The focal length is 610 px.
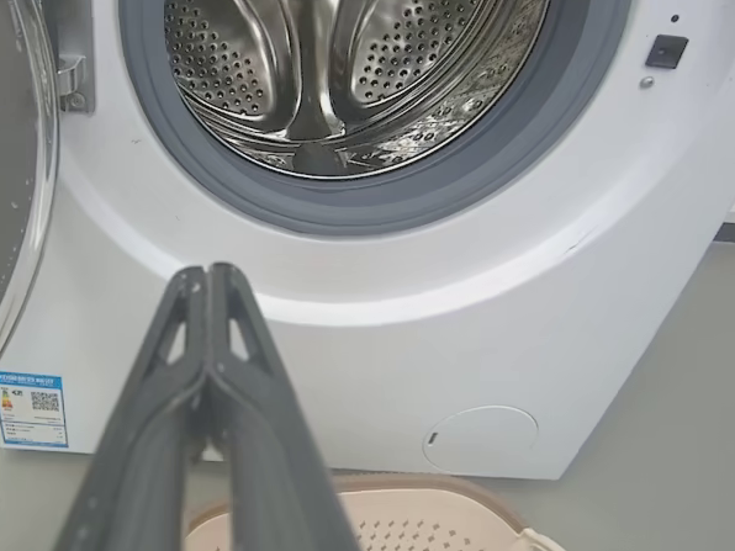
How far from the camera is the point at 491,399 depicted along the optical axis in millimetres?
634

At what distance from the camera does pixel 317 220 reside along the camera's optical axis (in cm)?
49.9

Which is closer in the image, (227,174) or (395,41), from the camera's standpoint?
(227,174)

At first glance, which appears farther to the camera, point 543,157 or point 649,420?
point 649,420

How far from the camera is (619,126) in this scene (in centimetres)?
49.7

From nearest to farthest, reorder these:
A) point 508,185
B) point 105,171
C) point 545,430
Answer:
point 105,171 → point 508,185 → point 545,430

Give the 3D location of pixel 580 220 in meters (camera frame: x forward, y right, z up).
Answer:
(0.538, 0.167, 0.046)

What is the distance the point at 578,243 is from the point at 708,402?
1.807 ft

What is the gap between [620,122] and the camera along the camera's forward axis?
496 mm

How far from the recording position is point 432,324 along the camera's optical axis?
0.561m

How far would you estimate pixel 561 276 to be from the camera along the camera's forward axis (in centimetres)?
55.1

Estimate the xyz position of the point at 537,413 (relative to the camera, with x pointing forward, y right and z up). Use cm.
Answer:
(65.9, 16.2, -13.6)

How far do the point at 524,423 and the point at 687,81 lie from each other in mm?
349

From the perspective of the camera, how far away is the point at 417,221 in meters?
0.516

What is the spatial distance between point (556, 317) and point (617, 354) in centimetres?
8.4

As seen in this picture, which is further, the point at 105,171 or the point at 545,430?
the point at 545,430

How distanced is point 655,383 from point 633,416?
0.302 ft

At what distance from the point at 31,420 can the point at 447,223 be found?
0.443 metres

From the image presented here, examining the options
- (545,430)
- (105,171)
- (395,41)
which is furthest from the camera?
(395,41)

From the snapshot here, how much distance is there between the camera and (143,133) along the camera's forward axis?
42.6cm

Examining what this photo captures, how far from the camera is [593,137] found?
500 mm

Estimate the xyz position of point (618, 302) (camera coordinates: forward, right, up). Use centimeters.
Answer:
(58.0, 20.9, -2.2)

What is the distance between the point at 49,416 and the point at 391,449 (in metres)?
0.354
